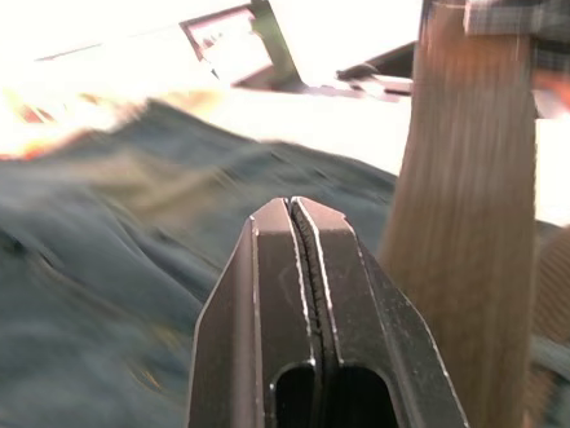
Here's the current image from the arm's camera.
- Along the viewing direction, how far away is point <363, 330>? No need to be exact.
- Measured from the camera, point <363, 330> is 0.06 m away.
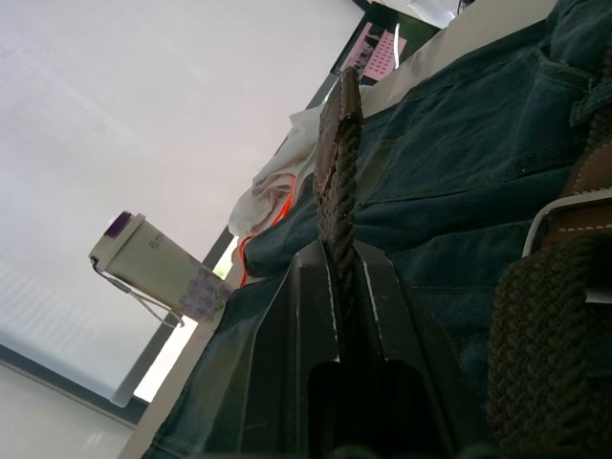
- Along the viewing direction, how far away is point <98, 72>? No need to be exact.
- Measured from the camera, point <98, 72> is 0.84 m away.
